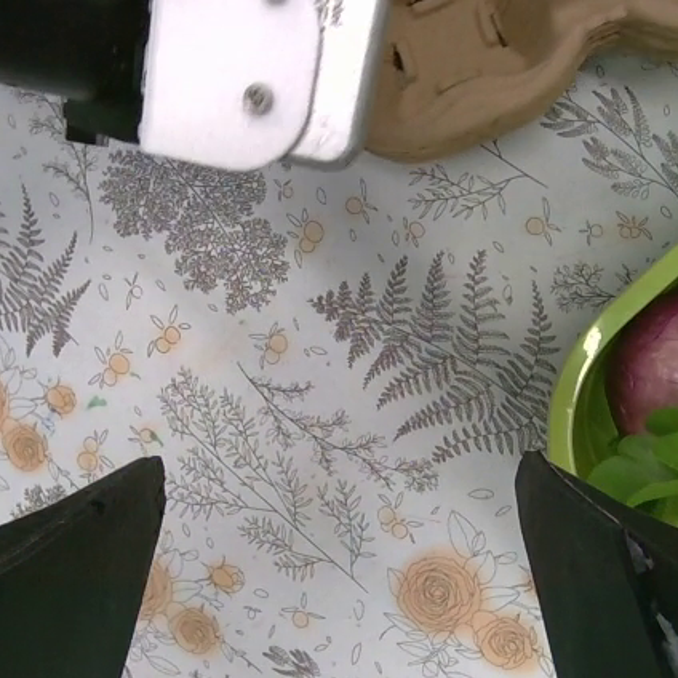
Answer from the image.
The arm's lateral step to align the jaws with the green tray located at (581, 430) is 8.8 cm to the right.
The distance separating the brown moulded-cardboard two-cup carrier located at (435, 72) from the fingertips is 21.0 cm.
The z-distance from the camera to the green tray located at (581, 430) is 23.2 cm.
